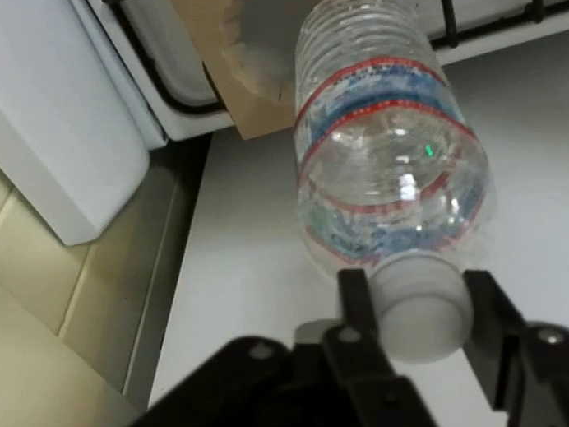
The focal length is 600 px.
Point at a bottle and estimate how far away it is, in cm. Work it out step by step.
Location: (394, 174)
Edges: (299, 179), (488, 170)
Size in pixels = √((488 − 299)² + (179 − 170)²) = 189 px
Physical size ≈ 6.1 cm
Distance = focal length × physical size ÷ size in pixels = 600 × 6.1 ÷ 189 = 19.4 cm
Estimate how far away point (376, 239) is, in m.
0.18
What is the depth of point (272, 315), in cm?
44.2
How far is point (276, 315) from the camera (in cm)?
44.0
